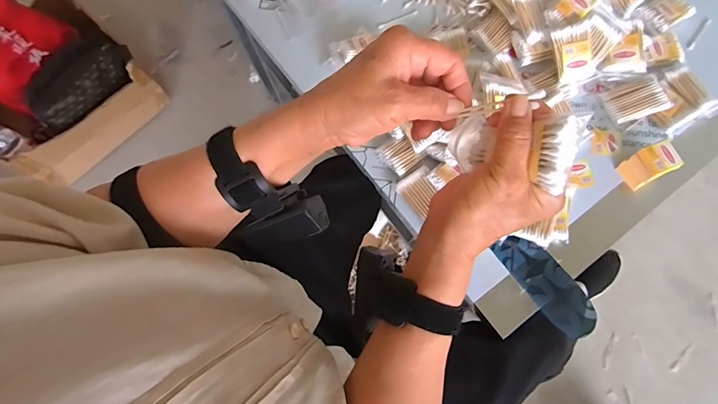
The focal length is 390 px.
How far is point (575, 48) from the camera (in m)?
0.560
